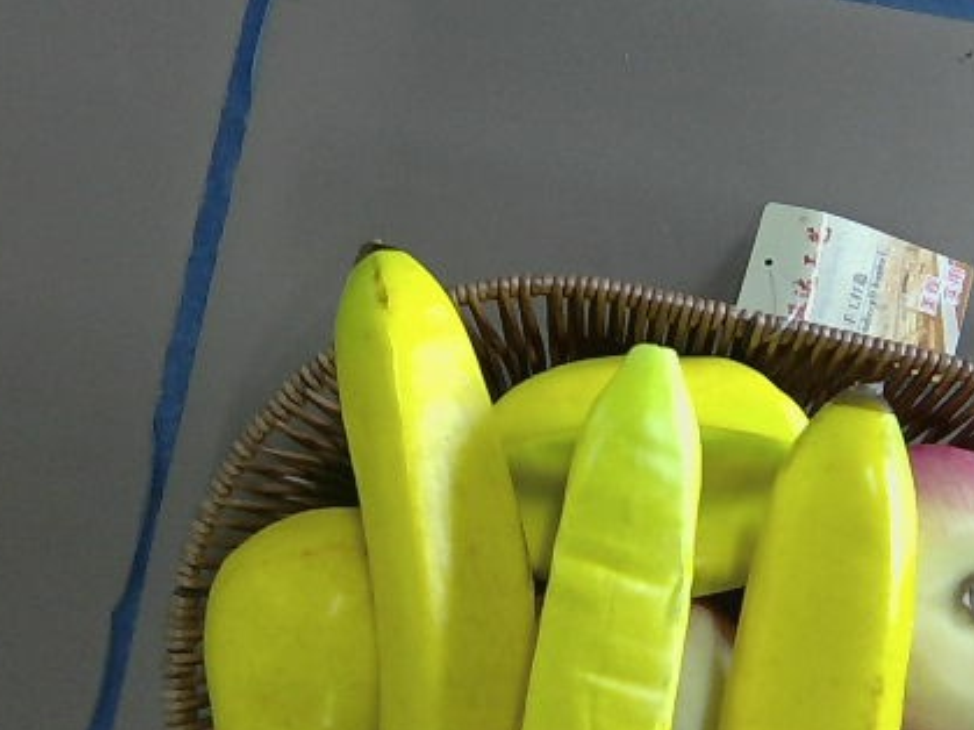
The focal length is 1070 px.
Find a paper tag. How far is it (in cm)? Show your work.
Position in the image: (819, 268)
Opposite edges: (751, 252), (965, 300)
Span in pixels = sqrt((965 - 751)^2 + (300 - 252)^2) = 219 px
True span ≈ 7.2 cm
Depth = focal length * true span / span in pixels = 1070 * 7.2 / 219 = 35.2 cm
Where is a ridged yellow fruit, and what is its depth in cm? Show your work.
Position in the image: (814, 693)
Opposite edges: (745, 595), (911, 616)
Span in pixels = sqrt((911 - 745)^2 + (616 - 595)^2) = 167 px
True span ≈ 3.8 cm
Depth = focal length * true span / span in pixels = 1070 * 3.8 / 167 = 24.3 cm
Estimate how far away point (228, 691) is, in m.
0.283
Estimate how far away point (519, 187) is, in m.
0.368
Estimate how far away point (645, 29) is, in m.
0.370
